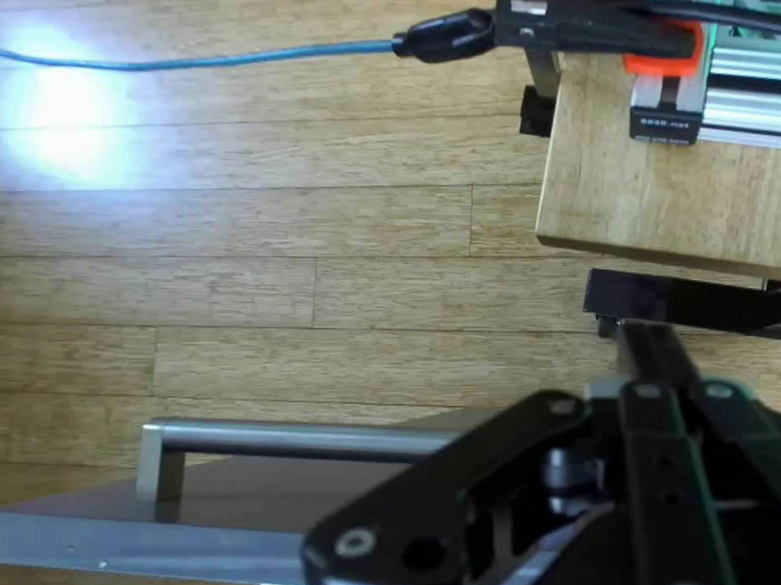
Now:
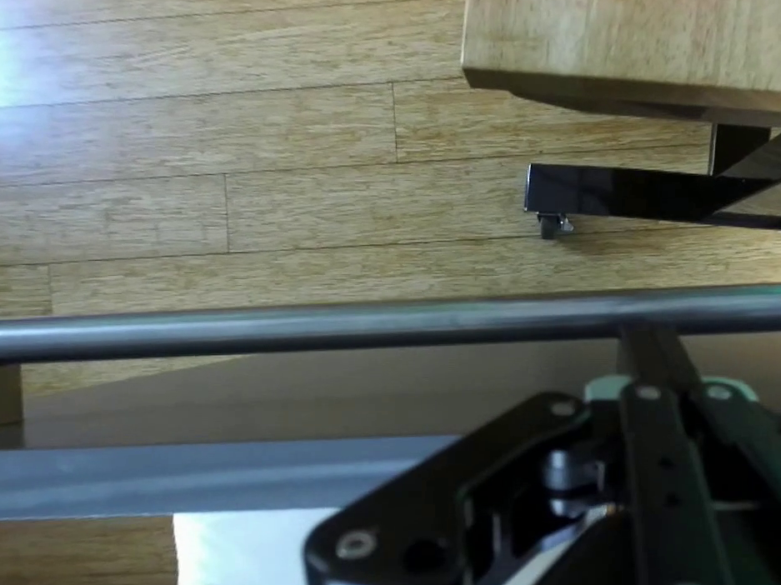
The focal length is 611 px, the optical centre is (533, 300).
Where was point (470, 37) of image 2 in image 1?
[544, 210]
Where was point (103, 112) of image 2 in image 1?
[222, 198]
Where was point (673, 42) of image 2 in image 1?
[711, 224]
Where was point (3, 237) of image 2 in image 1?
[124, 300]
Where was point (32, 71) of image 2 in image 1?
[170, 161]
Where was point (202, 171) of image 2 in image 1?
[298, 253]
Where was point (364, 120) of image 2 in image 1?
[444, 217]
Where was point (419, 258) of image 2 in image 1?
[482, 346]
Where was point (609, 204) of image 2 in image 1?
[664, 311]
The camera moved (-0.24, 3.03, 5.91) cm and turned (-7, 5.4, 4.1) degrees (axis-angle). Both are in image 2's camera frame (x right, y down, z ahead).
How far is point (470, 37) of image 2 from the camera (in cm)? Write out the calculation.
In image 1: (544, 210)
Lens distortion: small
Without the rotation = (544, 210) rotated by (7, -5.4, -4.1) degrees = (476, 133)
Shift in y = 133 - 37 = 96 px
Pixels from centre = 133 - 300 = -167 px
Depth = (focal length * move down - pixels from centre * move ahead) / shift = (611 * 3.03 - (-167) * 5.91) / 96 = (1851.33 - (-986.97)) / 96 = 2838.3 / 96 = 29.6 cm
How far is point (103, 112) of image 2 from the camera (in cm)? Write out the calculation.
In image 1: (222, 198)
Lens distortion: small
Without the rotation = (222, 198) rotated by (7, -5.4, -4.1) degrees = (126, 138)
Shift in y = 138 - 112 = 26 px
Pixels from centre = 138 - 300 = -162 px
Depth = (focal length * move down - pixels from centre * move ahead) / shift = (611 * 3.03 - (-162) * 5.91) / 26 = (1851.33 - (-957.42)) / 26 = 2808.75 / 26 = 108.0 cm
